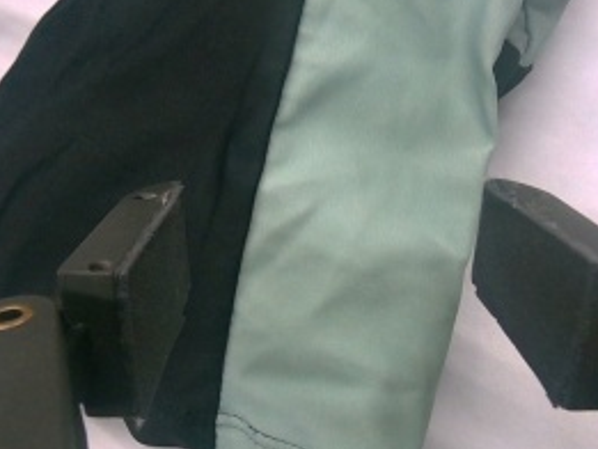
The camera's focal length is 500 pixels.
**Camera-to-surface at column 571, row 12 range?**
18 centimetres.

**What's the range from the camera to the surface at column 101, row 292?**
7 centimetres.

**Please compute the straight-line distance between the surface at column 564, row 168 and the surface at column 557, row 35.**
6 centimetres.

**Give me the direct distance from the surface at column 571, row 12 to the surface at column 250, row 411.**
18 centimetres.

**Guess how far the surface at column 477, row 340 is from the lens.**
14 centimetres.

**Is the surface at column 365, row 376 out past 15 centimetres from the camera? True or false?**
False.

